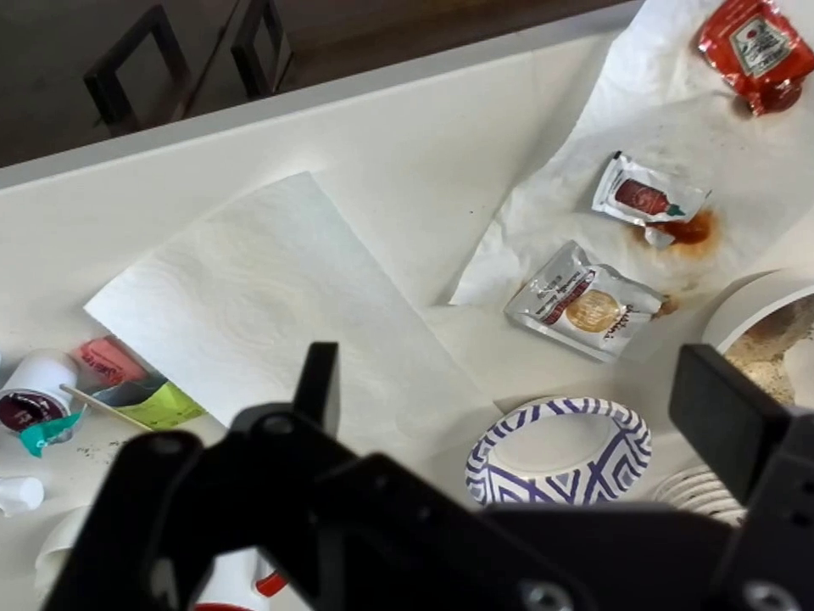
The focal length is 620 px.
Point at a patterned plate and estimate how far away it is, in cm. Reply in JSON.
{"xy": [591, 482], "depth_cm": 54.8}
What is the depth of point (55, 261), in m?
0.388
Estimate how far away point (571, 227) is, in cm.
40.4
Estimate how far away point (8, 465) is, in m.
0.495
